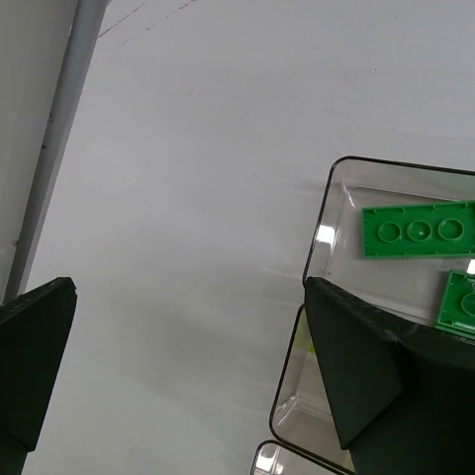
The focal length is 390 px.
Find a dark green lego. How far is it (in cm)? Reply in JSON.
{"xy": [448, 230], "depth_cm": 22.0}
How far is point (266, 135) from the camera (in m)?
0.287
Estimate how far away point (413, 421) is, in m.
0.073
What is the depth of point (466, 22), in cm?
23.6
